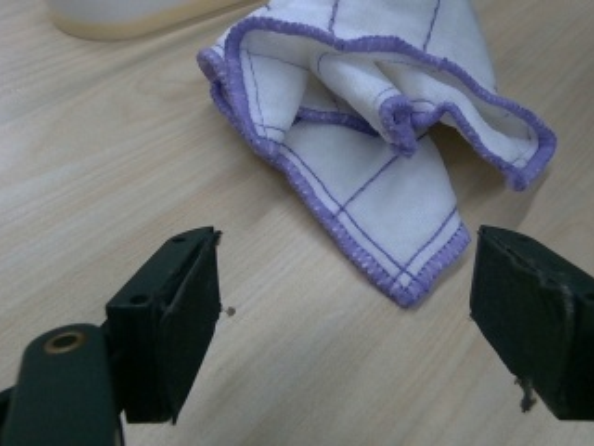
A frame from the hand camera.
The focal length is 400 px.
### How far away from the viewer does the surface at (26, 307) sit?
13.2 cm

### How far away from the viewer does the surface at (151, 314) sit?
6.5 cm

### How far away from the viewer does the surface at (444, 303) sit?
14.5 cm

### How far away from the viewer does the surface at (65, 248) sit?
14.6 cm

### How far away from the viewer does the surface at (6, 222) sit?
15.0 cm

